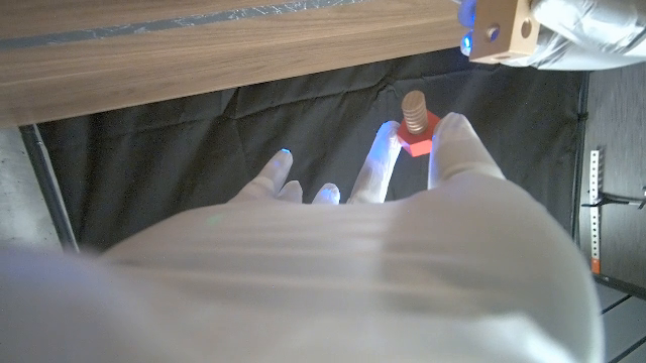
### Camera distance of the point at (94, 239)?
Roughly 0.486 m from the viewpoint.

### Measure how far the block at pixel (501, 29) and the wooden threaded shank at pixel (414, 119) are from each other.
That's roughly 0.104 m.

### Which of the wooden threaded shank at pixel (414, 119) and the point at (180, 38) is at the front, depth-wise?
the wooden threaded shank at pixel (414, 119)

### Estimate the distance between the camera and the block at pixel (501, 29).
0.156 m or so.

